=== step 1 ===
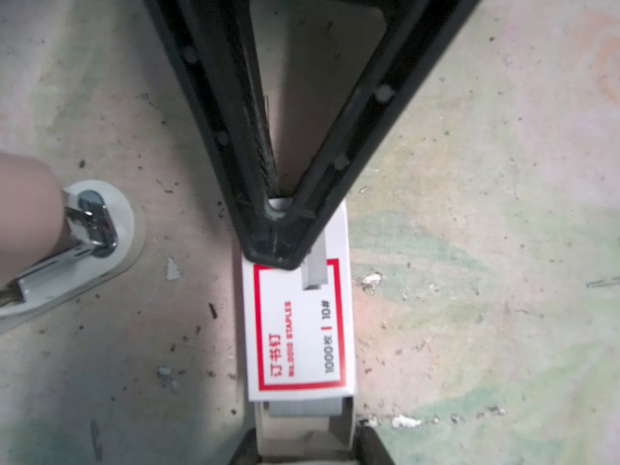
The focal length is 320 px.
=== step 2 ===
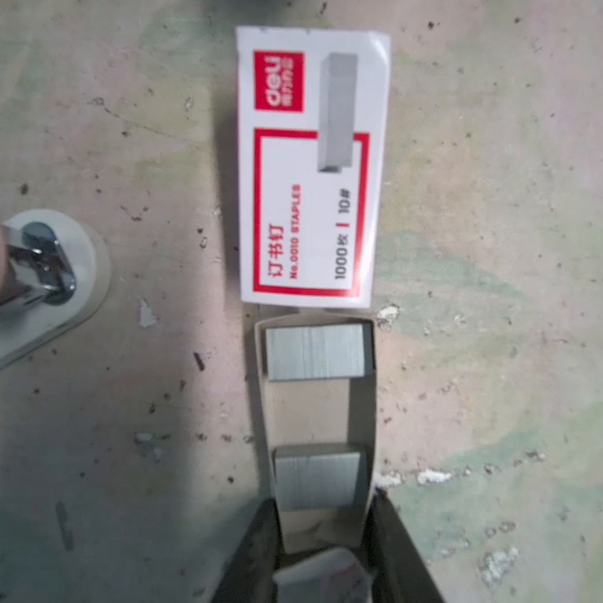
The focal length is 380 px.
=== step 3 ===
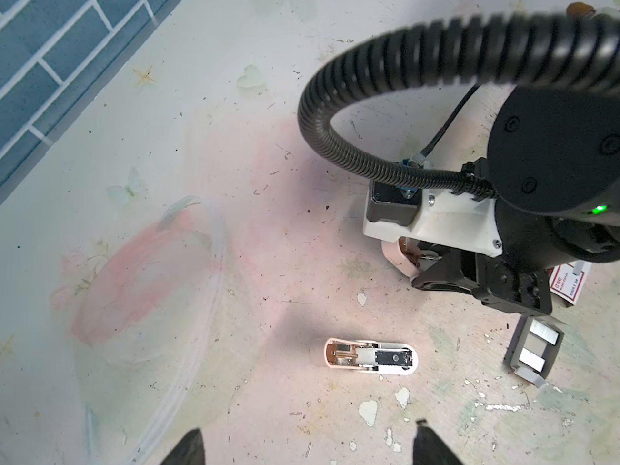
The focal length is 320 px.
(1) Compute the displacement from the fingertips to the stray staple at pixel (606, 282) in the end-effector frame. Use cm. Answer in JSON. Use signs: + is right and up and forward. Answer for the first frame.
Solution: {"right_cm": 9.2, "up_cm": 3.8, "forward_cm": 2.1}
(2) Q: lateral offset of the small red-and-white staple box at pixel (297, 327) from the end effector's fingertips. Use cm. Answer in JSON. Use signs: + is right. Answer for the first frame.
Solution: {"right_cm": -0.2}
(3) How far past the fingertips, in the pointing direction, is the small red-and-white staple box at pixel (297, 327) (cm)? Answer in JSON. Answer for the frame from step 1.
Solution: {"value_cm": 1.0}
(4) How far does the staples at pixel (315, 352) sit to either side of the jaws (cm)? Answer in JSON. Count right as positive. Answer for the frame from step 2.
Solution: {"right_cm": -0.1}
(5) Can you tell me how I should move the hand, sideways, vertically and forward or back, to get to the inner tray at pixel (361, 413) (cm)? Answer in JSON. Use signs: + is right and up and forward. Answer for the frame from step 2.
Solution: {"right_cm": 1.1, "up_cm": 2.0, "forward_cm": 1.2}
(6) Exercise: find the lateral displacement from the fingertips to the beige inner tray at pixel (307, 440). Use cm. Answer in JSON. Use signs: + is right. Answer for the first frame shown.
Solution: {"right_cm": 0.1}
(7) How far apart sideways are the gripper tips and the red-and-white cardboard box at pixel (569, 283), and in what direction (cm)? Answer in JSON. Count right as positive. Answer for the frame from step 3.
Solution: {"right_cm": 26.1}
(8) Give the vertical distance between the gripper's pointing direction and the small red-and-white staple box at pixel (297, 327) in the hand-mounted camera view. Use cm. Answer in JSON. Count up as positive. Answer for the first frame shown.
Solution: {"up_cm": 3.2}
